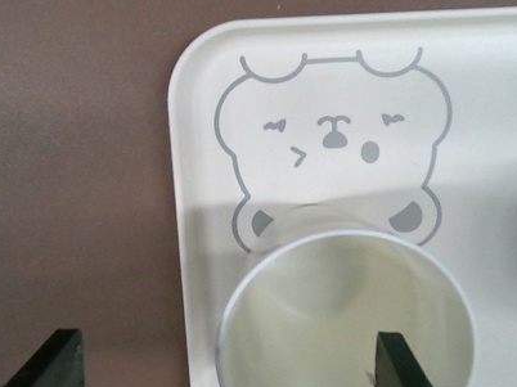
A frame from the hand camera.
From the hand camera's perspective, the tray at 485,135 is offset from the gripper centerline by 7.2 cm up.
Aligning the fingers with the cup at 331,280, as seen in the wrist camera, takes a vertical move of 0.6 cm up.
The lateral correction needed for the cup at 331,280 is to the right.
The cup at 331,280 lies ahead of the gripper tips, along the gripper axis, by 6.5 cm.
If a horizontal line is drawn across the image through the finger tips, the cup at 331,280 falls above it.
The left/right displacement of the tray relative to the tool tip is 11.1 cm right.
